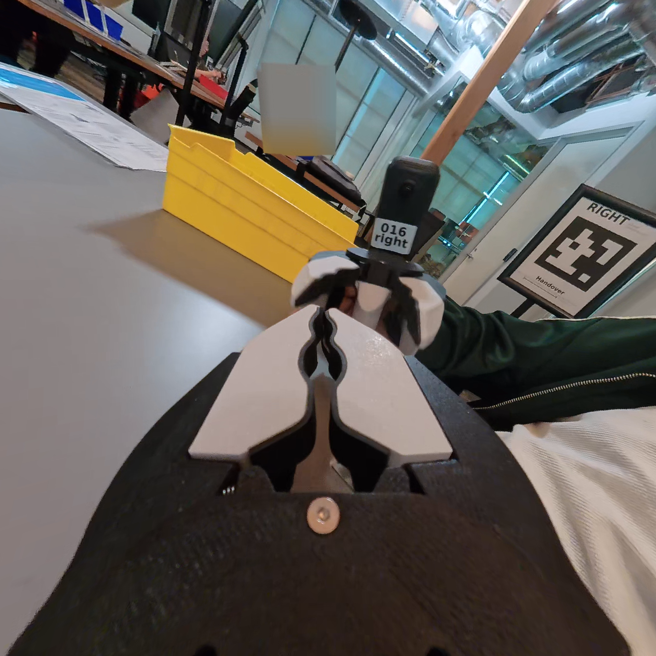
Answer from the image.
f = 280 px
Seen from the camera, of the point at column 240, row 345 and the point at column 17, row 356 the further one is the point at column 240, row 345.
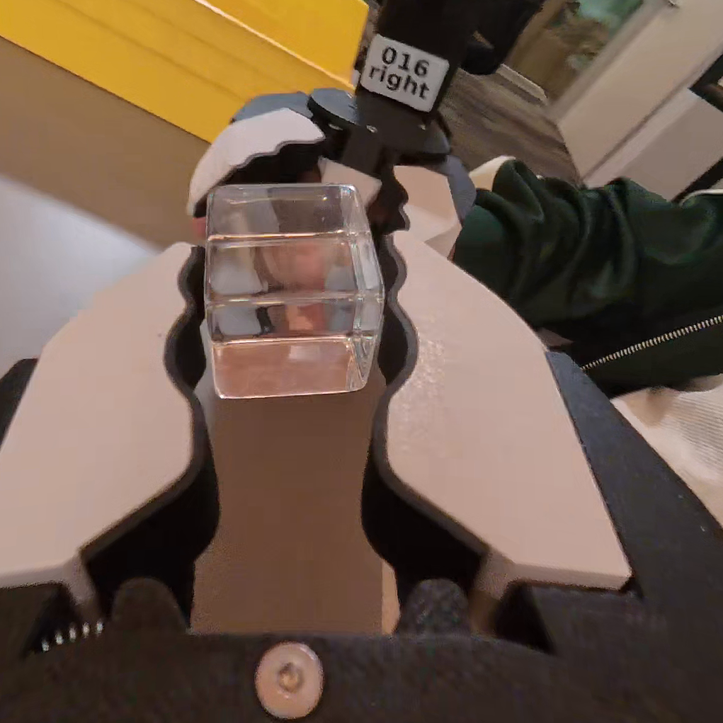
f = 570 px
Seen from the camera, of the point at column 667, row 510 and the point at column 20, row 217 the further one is the point at column 20, row 217.
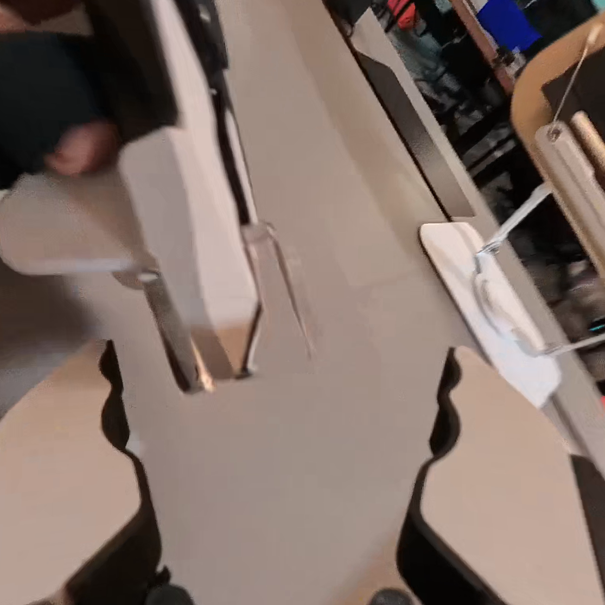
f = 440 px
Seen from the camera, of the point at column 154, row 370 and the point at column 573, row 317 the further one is the point at column 573, row 317.
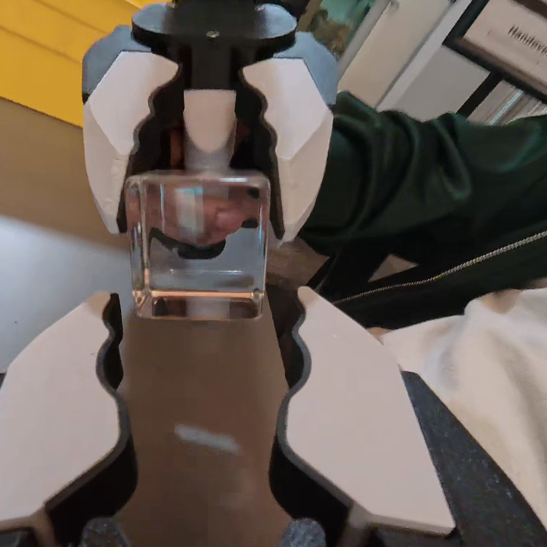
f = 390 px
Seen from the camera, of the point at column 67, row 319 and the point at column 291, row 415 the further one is the point at column 67, row 319.
